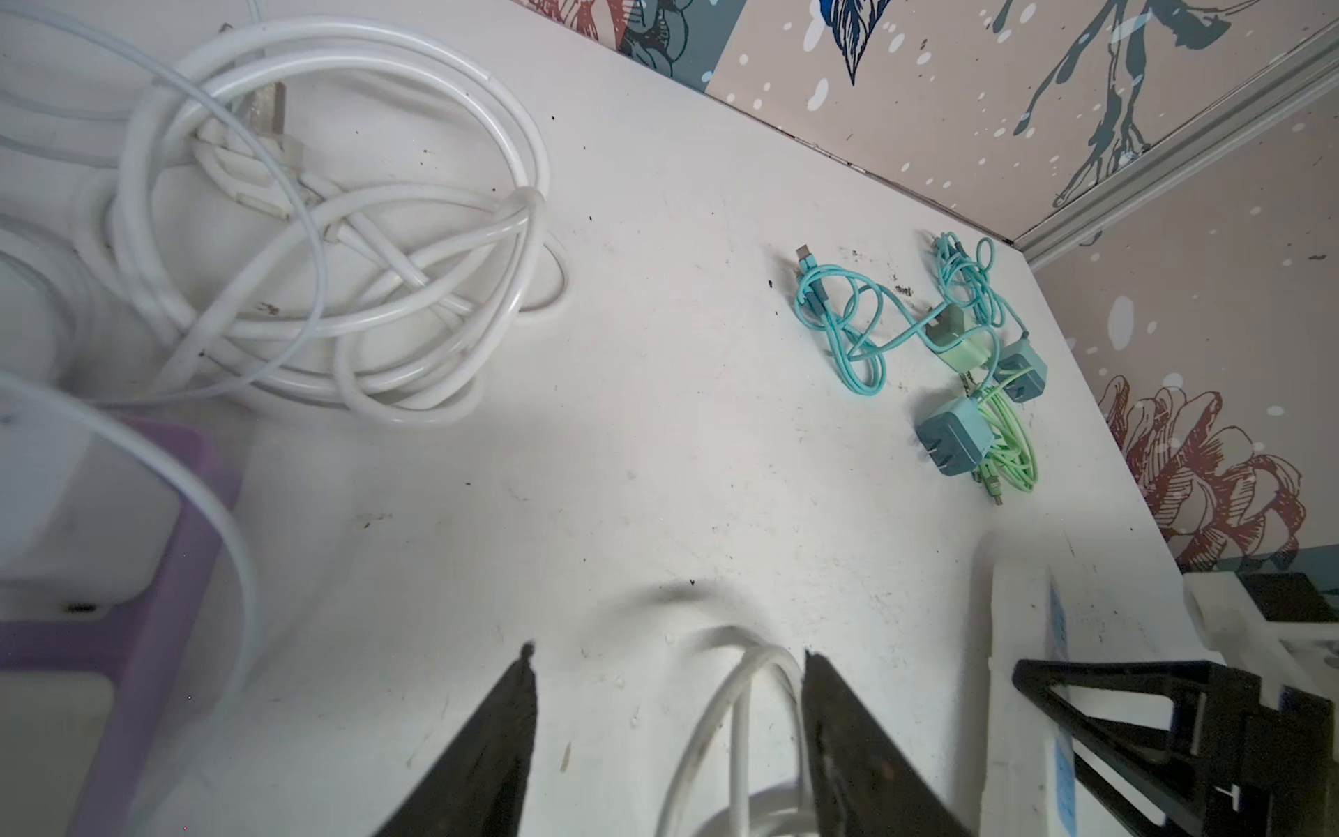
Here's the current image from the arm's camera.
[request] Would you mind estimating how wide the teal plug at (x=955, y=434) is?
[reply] About 4.9 cm across.
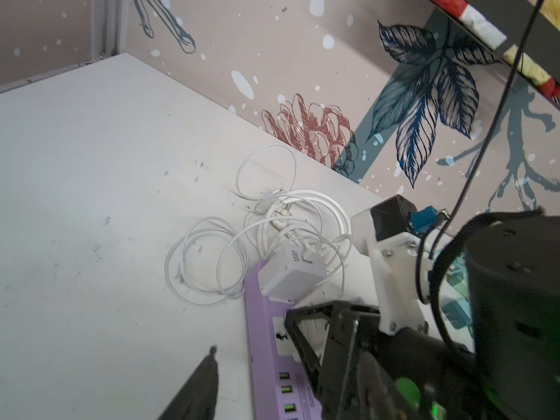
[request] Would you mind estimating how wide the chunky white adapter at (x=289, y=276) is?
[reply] About 6.6 cm across.
